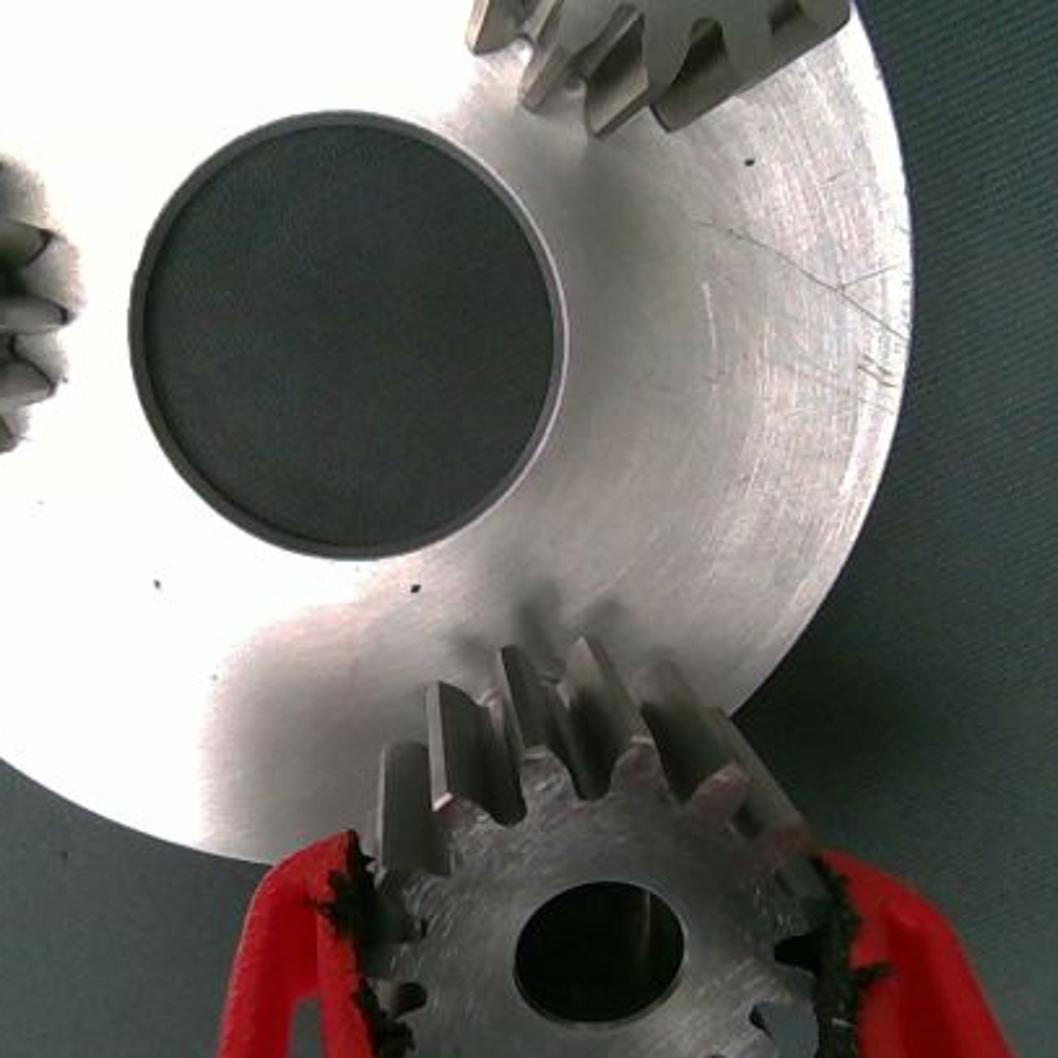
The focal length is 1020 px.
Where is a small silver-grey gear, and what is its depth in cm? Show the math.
Pixel: (570, 820)
Edges: (381, 881), (822, 897)
Span in the image = √((822 - 381)² + (897 - 881)²) = 441 px
True span ≈ 3.8 cm
Distance from the camera = focal length × true span / span in the image = 1020 × 3.8 / 441 = 8.8 cm
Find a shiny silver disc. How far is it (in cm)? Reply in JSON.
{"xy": [193, 677], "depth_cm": 12.6}
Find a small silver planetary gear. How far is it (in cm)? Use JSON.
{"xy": [674, 58], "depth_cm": 8.6}
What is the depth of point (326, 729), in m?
0.13
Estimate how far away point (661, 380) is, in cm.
12.1
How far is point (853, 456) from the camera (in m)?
0.13
